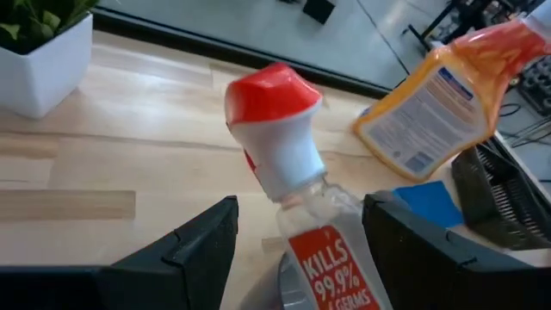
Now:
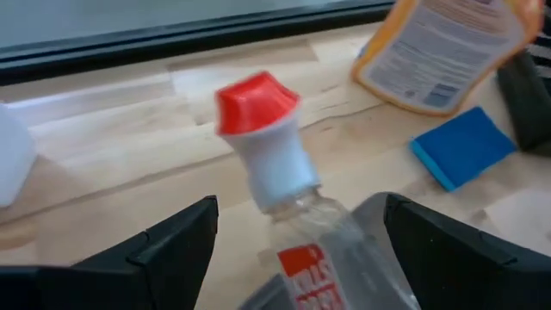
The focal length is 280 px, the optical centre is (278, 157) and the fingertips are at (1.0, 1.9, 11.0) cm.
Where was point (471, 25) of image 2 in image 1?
[454, 112]
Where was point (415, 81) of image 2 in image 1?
[404, 144]
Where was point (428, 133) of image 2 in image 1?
[403, 188]
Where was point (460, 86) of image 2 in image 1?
[435, 158]
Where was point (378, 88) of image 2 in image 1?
[372, 143]
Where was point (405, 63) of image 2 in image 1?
[401, 128]
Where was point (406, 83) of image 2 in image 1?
[396, 145]
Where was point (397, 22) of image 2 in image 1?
[403, 94]
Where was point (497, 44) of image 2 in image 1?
[468, 132]
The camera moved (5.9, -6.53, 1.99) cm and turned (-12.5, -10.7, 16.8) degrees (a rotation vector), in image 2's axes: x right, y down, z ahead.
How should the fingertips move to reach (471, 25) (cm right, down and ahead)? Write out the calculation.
Match in image 1: (454, 112)
Lens distortion: small
Without the rotation = (454, 112) rotated by (12.5, 10.7, -16.8) degrees = (522, -39)
Parallax in y = -39 - 25 = -64 px
Pixels from centre = -39 - 157 = -196 px
Depth = (focal length · move down - pixels from centre · move ahead) / parallax = (280 · (-6.53) - (-196) · 1.99) / (-64) = (-1828.4 - (-390.04)) / (-64) = -1438.36 / (-64) = 22.5 cm
Right of the camera ≈ 15.8 cm
Down from the camera ≈ -10.8 cm
From the fingertips = (right, down, depth) - fingertips = (15.8, -10.8, 22.5) - (1.0, 1.9, 11.0) = (14.8, -12.7, 11.5) cm
Would closing now pinch that exact spot? no
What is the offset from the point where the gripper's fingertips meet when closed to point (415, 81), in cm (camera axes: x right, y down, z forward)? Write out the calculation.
Match in image 1: (404, 144)
Lens distortion: small
Without the rotation = (404, 144) rotated by (12.5, 10.7, -16.8) degrees = (461, 25)
Parallax in y = 25 - 81 = -56 px
Pixels from centre = 25 - 157 = -132 px
Depth = (focal length · move down - pixels from centre · move ahead) / parallax = (280 · (-6.53) - (-132) · 1.99) / (-56) = (-1828.4 - (-262.68)) / (-56) = -1565.72 / (-56) = 28.0 cm
Right of the camera ≈ 13.9 cm
Down from the camera ≈ -7.7 cm
From the fingertips = (right, down, depth) - fingertips = (13.9, -7.7, 28.0) - (1.0, 1.9, 11.0) = (12.9, -9.6, 17.0) cm
Would closing now pinch that exact spot? no
